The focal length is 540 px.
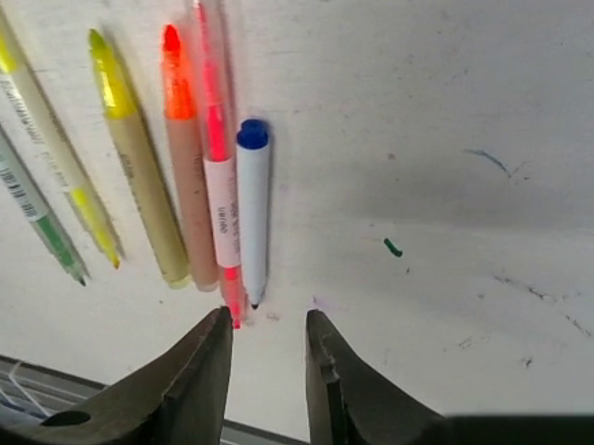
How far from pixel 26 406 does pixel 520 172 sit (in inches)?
19.69

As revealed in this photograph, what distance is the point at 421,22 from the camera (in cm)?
12.6

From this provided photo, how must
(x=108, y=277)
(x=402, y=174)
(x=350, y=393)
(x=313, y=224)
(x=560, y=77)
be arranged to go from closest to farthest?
(x=350, y=393), (x=560, y=77), (x=402, y=174), (x=313, y=224), (x=108, y=277)

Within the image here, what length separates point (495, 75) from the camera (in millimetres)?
126

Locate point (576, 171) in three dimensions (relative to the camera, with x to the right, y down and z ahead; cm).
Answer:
(6.9, -1.2, 13.3)

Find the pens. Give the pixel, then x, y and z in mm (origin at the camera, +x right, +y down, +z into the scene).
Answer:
[182, 159], at (-36, -20, 171)

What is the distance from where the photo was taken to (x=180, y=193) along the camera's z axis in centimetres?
18.3

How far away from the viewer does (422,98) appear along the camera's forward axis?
137 millimetres

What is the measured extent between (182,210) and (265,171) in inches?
1.59

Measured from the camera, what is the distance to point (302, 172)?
168mm

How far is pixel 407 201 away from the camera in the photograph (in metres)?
0.159

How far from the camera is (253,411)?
0.294 meters

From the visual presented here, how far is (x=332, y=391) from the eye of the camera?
3.45 inches

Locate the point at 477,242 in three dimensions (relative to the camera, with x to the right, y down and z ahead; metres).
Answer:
(0.053, 0.006, 0.158)

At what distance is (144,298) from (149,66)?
5.09 inches

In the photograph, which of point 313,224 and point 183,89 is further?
point 313,224

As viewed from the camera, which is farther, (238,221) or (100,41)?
(238,221)

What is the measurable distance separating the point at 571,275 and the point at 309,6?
0.338 ft
